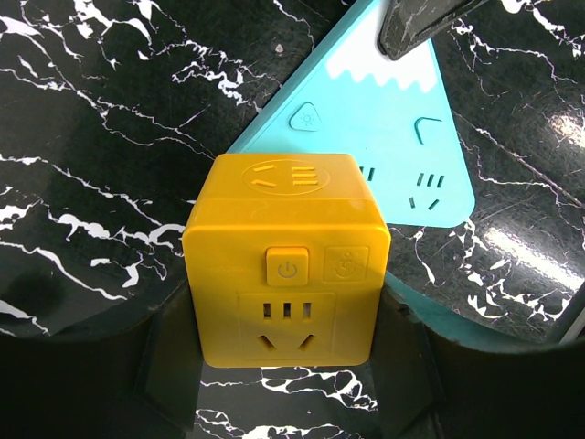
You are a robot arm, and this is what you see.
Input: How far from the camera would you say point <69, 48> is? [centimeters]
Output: I'd estimate 18.8 centimeters.
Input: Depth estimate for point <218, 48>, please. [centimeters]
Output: Around 19.9 centimeters.
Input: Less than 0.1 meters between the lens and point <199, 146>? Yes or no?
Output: no
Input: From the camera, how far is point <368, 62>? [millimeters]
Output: Its depth is about 167 millimeters.
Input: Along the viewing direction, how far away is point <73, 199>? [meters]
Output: Looks like 0.206 meters.
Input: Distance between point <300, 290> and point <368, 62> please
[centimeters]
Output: It comes to 11.9 centimeters.
